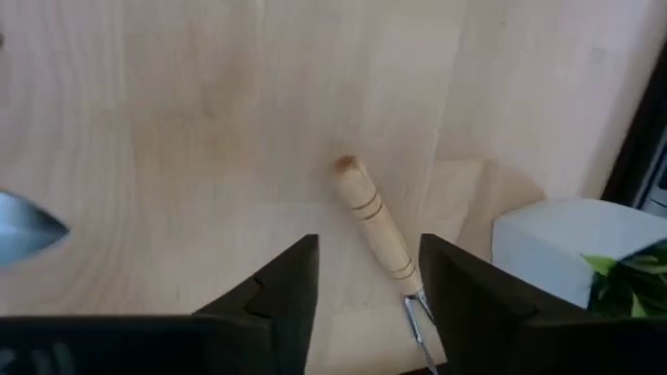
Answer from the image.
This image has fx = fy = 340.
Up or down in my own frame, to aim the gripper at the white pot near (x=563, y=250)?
down

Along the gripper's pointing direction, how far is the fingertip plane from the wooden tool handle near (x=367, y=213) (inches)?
2.5

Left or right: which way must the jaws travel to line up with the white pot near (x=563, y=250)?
right

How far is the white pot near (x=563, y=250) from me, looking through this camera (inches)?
6.3

